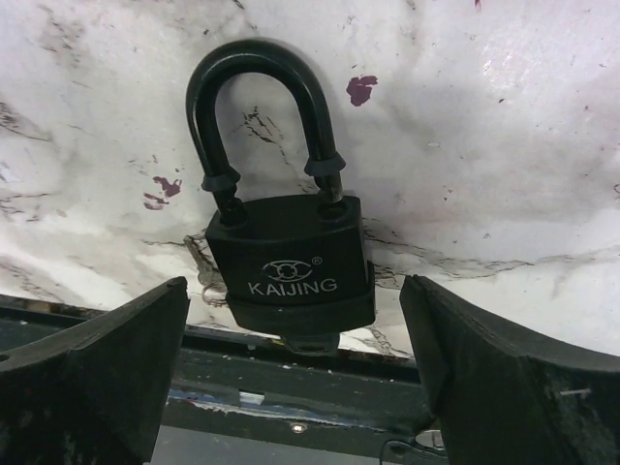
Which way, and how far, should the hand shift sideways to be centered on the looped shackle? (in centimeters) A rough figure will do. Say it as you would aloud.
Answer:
One centimetre left
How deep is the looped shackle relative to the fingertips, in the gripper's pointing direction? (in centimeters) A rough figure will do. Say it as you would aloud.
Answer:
Two centimetres
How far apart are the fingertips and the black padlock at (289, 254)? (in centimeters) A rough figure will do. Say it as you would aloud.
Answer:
Three centimetres
